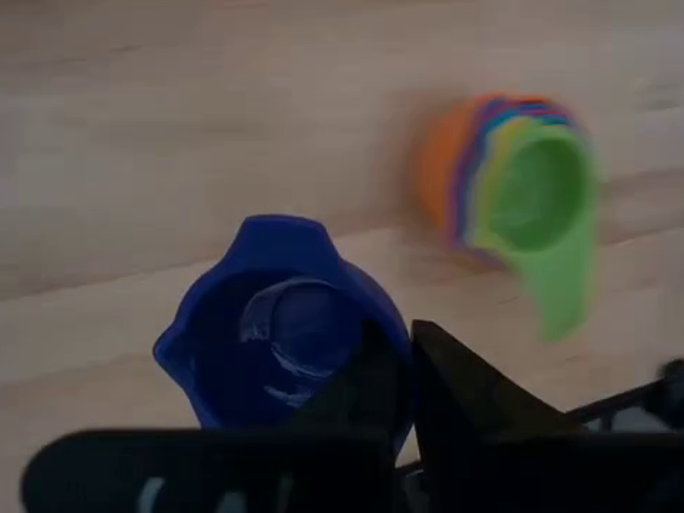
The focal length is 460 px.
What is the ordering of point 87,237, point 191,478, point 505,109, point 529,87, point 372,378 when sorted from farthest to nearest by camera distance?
point 529,87 → point 87,237 → point 505,109 → point 372,378 → point 191,478

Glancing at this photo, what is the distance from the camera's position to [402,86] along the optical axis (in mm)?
249

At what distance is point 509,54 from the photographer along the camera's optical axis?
0.844ft

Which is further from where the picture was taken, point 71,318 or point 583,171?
point 71,318

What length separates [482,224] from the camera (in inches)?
8.45

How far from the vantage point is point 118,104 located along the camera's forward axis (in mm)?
219

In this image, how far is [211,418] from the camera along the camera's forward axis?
0.343 ft

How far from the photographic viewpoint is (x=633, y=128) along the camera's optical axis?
0.976 ft

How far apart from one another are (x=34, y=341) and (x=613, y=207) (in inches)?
14.55

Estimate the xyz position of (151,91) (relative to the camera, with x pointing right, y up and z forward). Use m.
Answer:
(-0.089, 0.077, 0.220)

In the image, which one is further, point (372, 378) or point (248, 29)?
point (248, 29)

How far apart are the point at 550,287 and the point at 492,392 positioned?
0.626 feet

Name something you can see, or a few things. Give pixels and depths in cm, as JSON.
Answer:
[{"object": "blue measuring cup", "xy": [284, 338], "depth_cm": 12.0}]

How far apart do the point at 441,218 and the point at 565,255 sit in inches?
3.00

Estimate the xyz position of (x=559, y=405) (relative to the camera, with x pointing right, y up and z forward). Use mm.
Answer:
(185, -127, 380)

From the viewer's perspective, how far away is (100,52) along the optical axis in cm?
21.0

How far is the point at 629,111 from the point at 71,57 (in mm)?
318

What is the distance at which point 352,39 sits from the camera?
234mm
